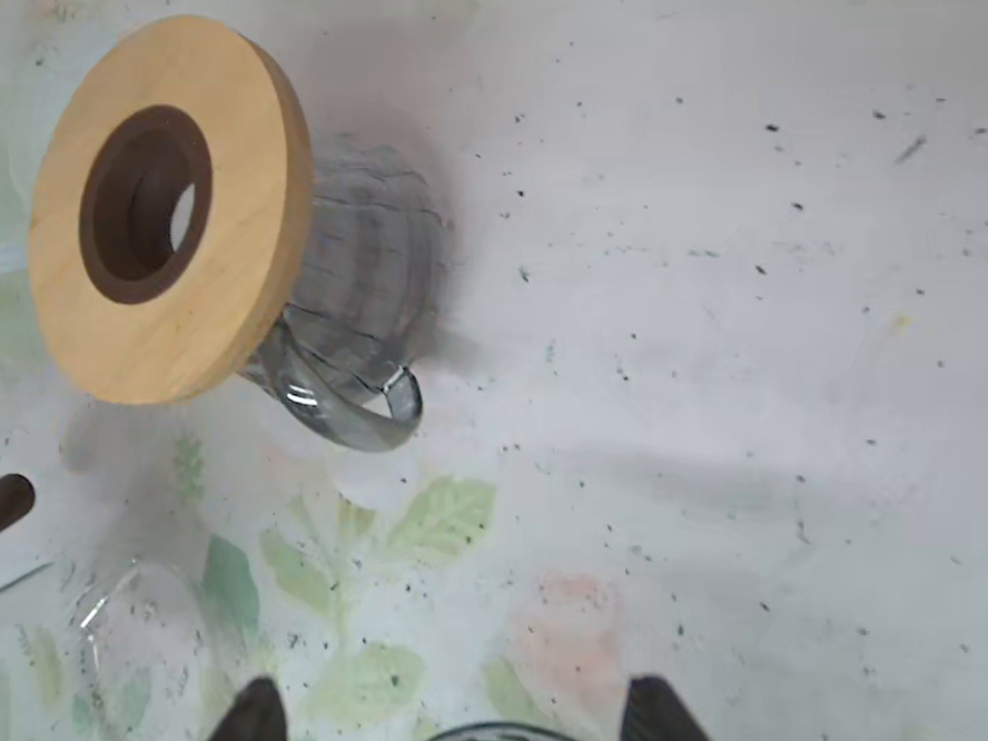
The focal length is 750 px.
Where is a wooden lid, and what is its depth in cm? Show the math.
Pixel: (180, 116)
Edge pixels: (151, 403), (191, 16)
Apparent size = √((191 − 151)² + (403 − 16)²) = 389 px
Real size ≈ 11.7 cm
Depth = focal length × real size / apparent size = 750 × 11.7 / 389 = 22.6 cm
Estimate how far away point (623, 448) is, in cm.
26.5
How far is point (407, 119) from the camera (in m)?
0.331
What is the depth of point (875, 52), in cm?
24.4
